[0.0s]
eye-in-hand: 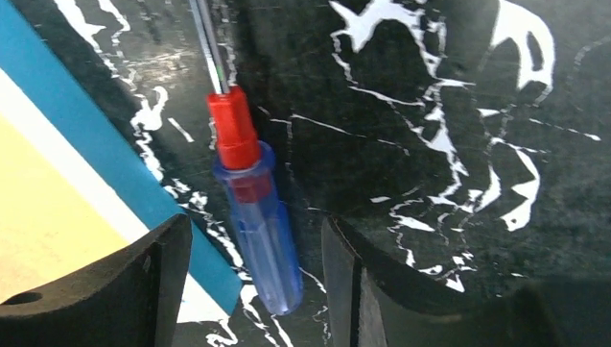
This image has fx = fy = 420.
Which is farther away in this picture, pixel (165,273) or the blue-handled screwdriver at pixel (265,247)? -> the blue-handled screwdriver at pixel (265,247)
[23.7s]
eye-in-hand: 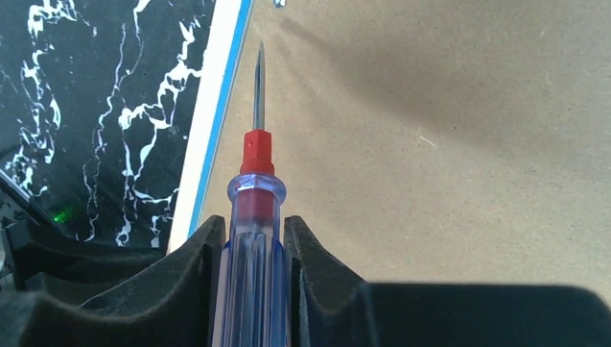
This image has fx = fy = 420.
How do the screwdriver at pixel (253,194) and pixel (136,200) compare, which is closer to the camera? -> the screwdriver at pixel (253,194)
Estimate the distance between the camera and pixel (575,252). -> ~18.8 cm
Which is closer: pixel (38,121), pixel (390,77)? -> pixel (390,77)
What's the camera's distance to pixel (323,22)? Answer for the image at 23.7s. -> ~19.6 cm
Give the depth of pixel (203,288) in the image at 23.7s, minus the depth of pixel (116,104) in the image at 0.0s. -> -4.6 cm
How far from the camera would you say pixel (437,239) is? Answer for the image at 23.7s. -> ~21.5 cm
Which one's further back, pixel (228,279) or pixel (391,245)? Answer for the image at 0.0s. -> pixel (228,279)
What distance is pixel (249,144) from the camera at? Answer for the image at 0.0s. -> ~12.9 cm
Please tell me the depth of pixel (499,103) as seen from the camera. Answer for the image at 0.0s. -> ~11.8 cm
